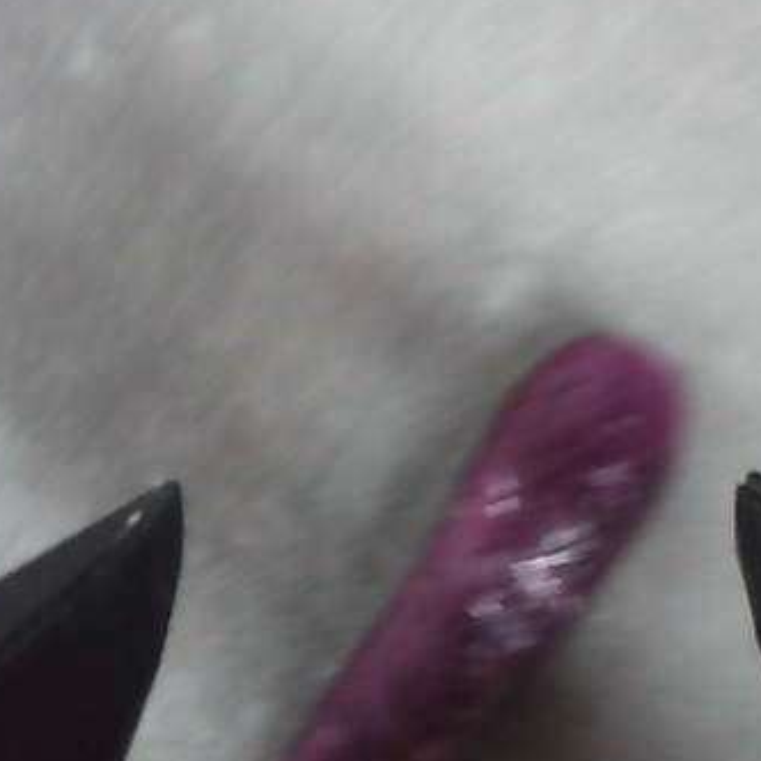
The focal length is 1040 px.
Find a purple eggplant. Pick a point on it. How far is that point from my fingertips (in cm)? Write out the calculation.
Where the fingertips would meet: pixel (461, 512), depth ≈ 13.3 cm
Purple eggplant: pixel (560, 484), depth ≈ 21.5 cm
Ahead = object depth - fingertip depth = 21.5 - 13.3 = 8.2 cm
Right of the fingertips ≈ 2.0 cm
Down from the fingertips ≈ 1.1 cm
Distance = √(ahead² + right² + down²) = √(8.2² + 2.0² + 1.1²) = 8.5 cm
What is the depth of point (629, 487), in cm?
22.0
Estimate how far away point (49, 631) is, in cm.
9.6
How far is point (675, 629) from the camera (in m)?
0.237
